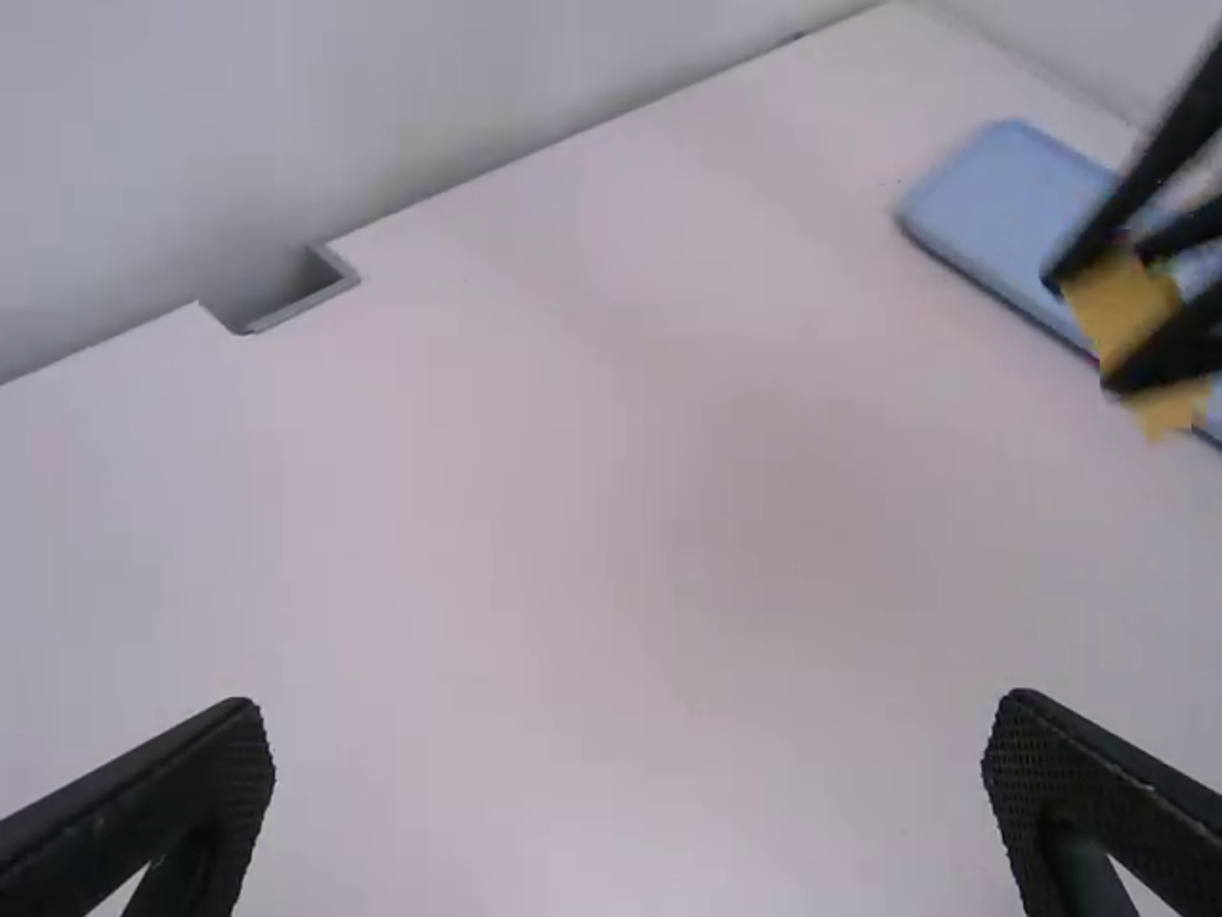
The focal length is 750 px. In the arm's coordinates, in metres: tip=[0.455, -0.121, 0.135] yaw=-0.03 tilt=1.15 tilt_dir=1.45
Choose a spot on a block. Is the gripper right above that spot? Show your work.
Block: at (1131, 316)
Where the gripper would land: below the image
Offset right in the image ~ 0.134 m
Offset up in the image ~ 0.119 m
Image right, in the arm's axes = (cos(yaw), sin(yaw)) = (cos(-0.03), sin(-0.03)) = (1.000, -0.030)
Image up, in the arm's axes = (-sin(yaw), cos(yaw)) = (0.030, 1.000)
Move = offset right * image right + offset up * image up = 0.134 * (1.000, -0.030) + 0.119 * (0.030, 1.000) = (0.138, 0.115) m
Goal = tip + move = (0.455, -0.121) + (0.138, 0.115) = (0.593, -0.006) m
Distance to move = sqrt(0.138**2 + 0.115**2) = 0.180 m
Lined up (within 0.02 m)? 0.180 >= 0.02, so no
